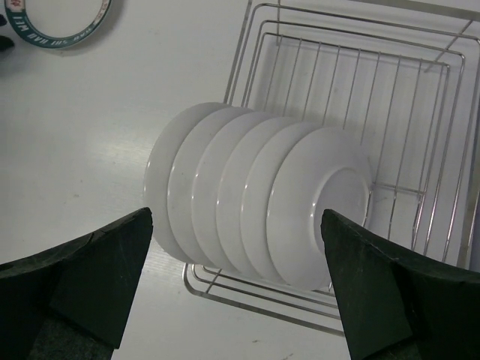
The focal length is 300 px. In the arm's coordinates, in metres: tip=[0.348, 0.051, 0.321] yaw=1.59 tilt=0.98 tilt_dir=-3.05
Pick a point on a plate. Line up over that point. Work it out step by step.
Plate: pixel (324, 174)
Where the gripper would land: (258, 212)
Gap right in the picture ≈ 0.070 m
Gap up in the picture ≈ 0.040 m
Picture right, in the arm's axes = (cos(yaw), sin(yaw)) = (cos(1.59), sin(1.59)) = (-0.019, 1.000)
Picture up, in the arm's axes = (-sin(yaw), cos(yaw)) = (-1.000, -0.019)
Move = gap right * picture right + gap up * picture up = 0.070 * (-0.019, 1.000) + 0.040 * (-1.000, -0.019) = (-0.041, 0.069) m
Goal = tip + move = (0.348, 0.051) + (-0.041, 0.069) = (0.307, 0.120) m
Length of the move = sqrt((-0.041)^2 + 0.069^2) = 0.080 m
Lined up to begin with (within 0.02 m)? 0.080 >= 0.02, so no
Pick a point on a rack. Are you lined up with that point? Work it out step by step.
Rack: pixel (384, 80)
Where the gripper would land: (258, 212)
Gap right in the picture ≈ 0.183 m
Gap up in the picture ≈ 0.197 m
Picture right, in the arm's axes = (cos(yaw), sin(yaw)) = (cos(1.59), sin(1.59)) = (-0.019, 1.000)
Picture up, in the arm's axes = (-sin(yaw), cos(yaw)) = (-1.000, -0.019)
Move = gap right * picture right + gap up * picture up = 0.183 * (-0.019, 1.000) + 0.197 * (-1.000, -0.019) = (-0.200, 0.179) m
Goal = tip + move = (0.348, 0.051) + (-0.200, 0.179) = (0.148, 0.230) m
Length of the move = sqrt((-0.200)^2 + 0.179^2) = 0.268 m
Lined up (within 0.02 m)? 0.268 >= 0.02, so no
